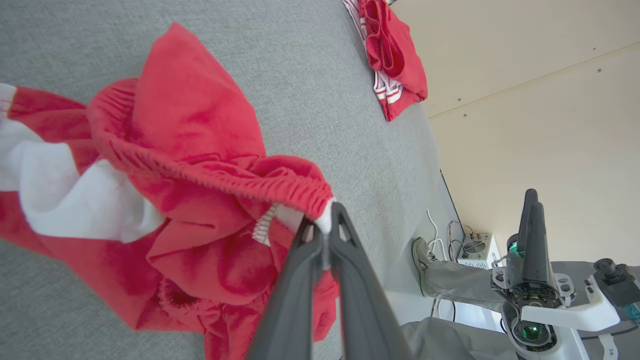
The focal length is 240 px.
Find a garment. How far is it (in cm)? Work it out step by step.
Pixel: (150, 196)
Edges: (82, 279), (225, 71)
Size in pixels = sqrt((225 - 82)^2 + (279 - 71)^2) = 252 px
Actual size: about 11.3 cm
Depth = focal length * actual size / size in pixels = 240 * 11.3 / 252 = 10.8 cm
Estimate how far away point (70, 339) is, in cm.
11.1
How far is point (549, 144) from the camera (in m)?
1.101
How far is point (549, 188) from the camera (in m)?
1.209
